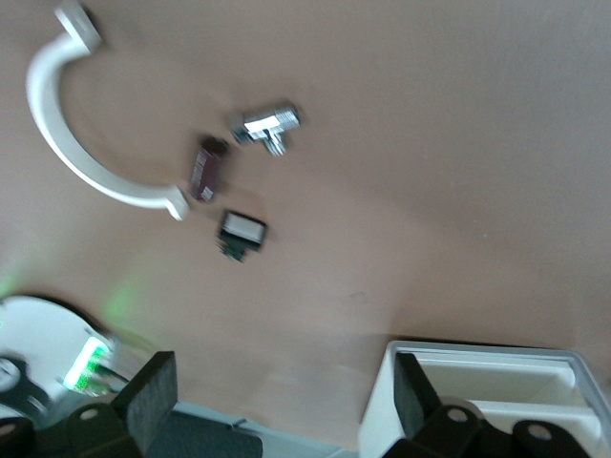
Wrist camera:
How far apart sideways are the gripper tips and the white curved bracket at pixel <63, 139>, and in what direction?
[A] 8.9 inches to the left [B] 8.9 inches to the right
A

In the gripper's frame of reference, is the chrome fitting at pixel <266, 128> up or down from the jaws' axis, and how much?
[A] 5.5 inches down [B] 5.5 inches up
B

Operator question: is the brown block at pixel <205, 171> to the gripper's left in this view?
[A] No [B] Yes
B

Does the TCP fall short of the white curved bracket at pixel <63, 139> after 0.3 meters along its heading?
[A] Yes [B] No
B

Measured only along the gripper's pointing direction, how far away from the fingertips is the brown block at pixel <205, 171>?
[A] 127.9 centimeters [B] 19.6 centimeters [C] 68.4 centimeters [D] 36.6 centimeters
B

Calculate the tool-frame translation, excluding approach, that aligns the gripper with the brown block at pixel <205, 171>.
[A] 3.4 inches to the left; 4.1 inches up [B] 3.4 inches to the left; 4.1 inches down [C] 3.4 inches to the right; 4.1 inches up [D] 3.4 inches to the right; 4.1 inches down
A

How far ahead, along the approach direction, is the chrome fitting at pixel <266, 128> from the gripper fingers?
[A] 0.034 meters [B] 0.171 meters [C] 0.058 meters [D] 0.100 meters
B

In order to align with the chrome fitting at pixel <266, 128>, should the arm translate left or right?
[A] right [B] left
B

